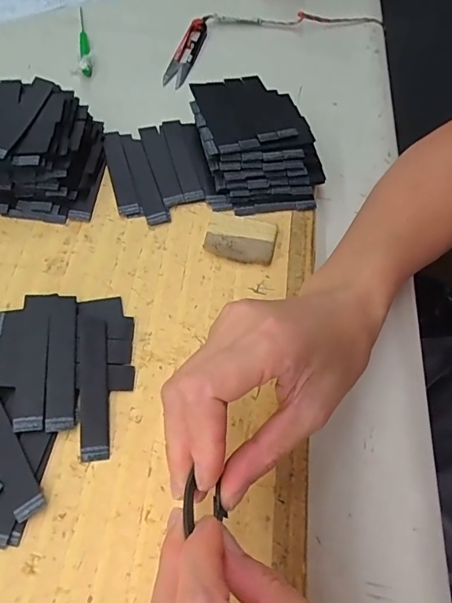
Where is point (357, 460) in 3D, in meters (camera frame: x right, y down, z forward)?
(0.086, 0.104, 0.294)

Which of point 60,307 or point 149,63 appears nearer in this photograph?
point 60,307

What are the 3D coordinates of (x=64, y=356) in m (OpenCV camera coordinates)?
(-0.107, 0.036, 0.298)

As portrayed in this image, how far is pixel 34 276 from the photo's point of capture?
336mm

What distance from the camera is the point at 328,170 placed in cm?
40.8

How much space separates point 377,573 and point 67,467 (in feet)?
0.640

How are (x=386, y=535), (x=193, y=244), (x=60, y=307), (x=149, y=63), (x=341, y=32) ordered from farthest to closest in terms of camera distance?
(x=341, y=32), (x=149, y=63), (x=193, y=244), (x=60, y=307), (x=386, y=535)

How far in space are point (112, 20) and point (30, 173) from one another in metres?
0.284

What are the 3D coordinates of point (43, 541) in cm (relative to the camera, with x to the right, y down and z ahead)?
(-10.3, 13.5, 25.4)

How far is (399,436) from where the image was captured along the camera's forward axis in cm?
30.2

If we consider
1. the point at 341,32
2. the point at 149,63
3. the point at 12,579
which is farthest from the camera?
the point at 341,32

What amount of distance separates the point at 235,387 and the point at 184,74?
1.303 feet

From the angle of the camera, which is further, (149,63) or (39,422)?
(149,63)

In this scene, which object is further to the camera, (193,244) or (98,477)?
(193,244)

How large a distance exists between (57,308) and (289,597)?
226mm

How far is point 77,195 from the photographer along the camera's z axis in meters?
0.365

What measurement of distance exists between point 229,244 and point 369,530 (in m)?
0.215

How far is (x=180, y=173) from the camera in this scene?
383mm

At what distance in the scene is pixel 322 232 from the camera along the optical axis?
0.374 meters

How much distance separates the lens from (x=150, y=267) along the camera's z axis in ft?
1.130

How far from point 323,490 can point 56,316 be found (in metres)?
0.210

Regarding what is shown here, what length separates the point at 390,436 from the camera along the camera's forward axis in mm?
301

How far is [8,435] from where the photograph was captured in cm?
27.3
